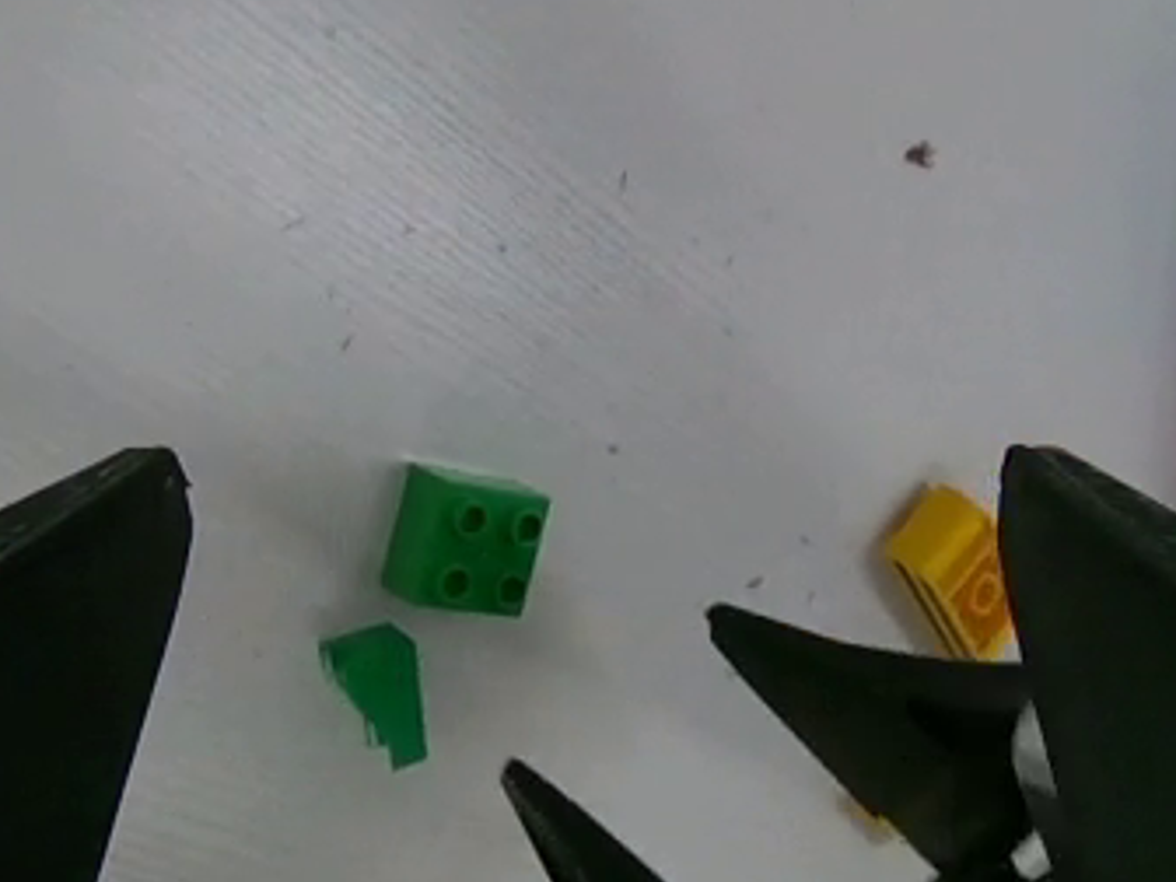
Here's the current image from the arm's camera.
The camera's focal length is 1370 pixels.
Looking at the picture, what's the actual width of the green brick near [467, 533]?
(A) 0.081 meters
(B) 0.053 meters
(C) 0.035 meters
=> C
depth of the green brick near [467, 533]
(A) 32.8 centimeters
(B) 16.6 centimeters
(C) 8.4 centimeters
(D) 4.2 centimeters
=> A
